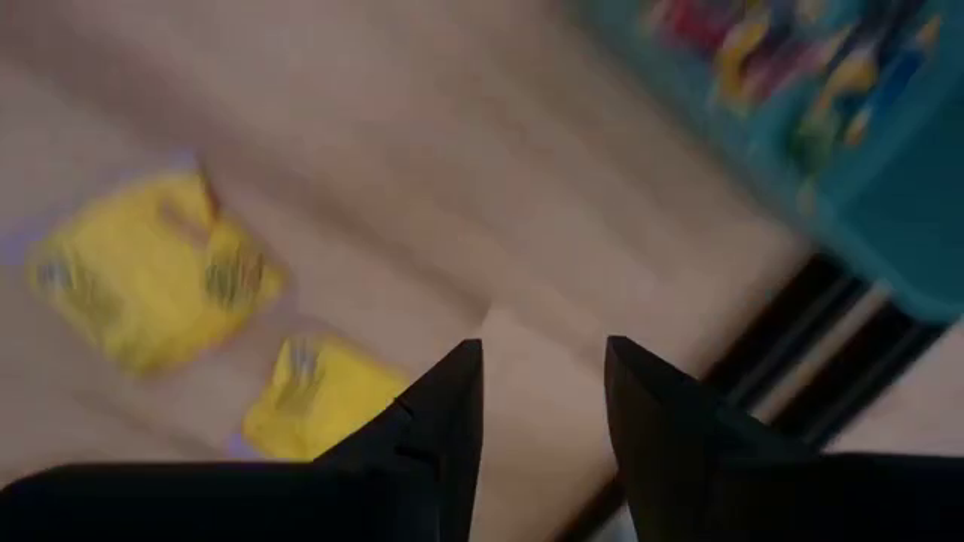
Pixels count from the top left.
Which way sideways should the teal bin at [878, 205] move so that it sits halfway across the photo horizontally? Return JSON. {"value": "left"}
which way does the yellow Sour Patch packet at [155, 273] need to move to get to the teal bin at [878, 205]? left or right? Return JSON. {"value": "right"}
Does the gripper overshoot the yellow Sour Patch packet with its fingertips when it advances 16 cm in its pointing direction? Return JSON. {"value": true}
